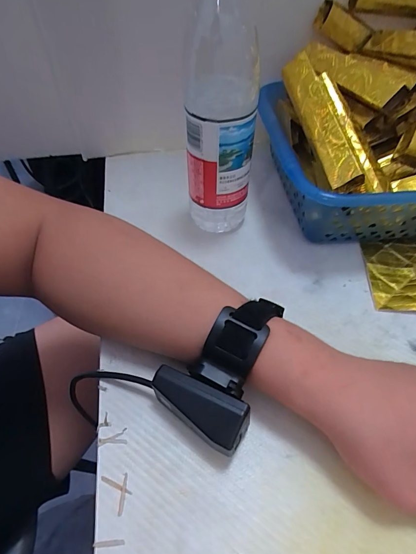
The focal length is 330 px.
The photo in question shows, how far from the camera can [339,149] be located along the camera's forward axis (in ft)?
0.915

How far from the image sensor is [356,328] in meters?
0.296

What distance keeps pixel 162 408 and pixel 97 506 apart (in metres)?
0.071

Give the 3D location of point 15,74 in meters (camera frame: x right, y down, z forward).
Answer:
(-0.185, -0.196, 0.334)

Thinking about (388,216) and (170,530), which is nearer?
(170,530)

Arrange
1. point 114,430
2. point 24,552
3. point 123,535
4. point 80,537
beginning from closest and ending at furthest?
1. point 123,535
2. point 114,430
3. point 24,552
4. point 80,537

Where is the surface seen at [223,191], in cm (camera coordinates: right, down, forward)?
(1.6, -8.3, 32.8)

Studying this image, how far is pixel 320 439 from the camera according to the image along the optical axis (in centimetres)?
23.6

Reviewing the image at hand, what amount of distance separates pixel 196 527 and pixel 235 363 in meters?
0.103

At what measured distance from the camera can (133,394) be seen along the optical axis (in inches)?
10.19

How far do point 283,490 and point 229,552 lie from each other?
0.049m

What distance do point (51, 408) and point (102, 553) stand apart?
0.922 feet

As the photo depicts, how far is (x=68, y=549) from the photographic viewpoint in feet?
2.540

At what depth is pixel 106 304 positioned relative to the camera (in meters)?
0.248

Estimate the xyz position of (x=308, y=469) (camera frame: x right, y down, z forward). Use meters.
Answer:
(0.070, 0.133, 0.224)

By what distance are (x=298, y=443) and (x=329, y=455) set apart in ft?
0.075

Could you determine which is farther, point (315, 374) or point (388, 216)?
point (388, 216)

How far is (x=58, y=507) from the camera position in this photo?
815 millimetres

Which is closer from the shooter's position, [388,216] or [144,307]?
[144,307]

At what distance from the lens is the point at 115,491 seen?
0.713 ft

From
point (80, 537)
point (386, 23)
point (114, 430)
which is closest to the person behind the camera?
point (114, 430)

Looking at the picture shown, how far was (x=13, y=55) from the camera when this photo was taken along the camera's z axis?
1.009ft

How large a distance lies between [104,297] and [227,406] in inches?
4.56
